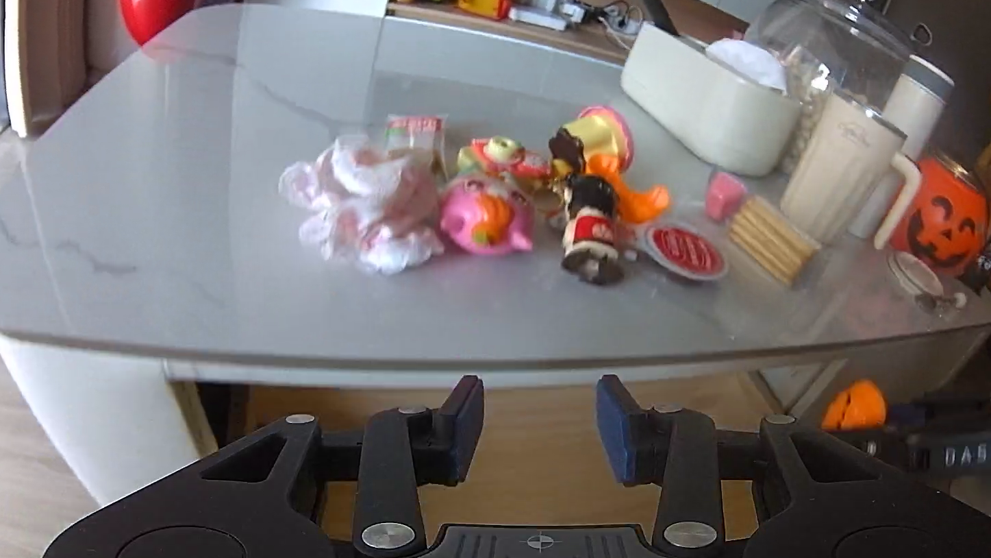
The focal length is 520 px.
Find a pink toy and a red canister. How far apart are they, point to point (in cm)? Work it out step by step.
Pink toy: pixel (485, 214), depth: about 20.6 cm
Red canister: pixel (942, 229), depth: about 42.3 cm
Difference across the image: about 45.3 cm
Depth difference = 42.3 - 20.6 = 21.7 cm
Total distance = sqrt(difference across the image^2 + depth difference^2) = sqrt(45.3^2 + 21.7^2) = 50.2 cm
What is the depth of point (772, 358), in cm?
25.2
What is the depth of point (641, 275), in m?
0.262
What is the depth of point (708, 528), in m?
0.065
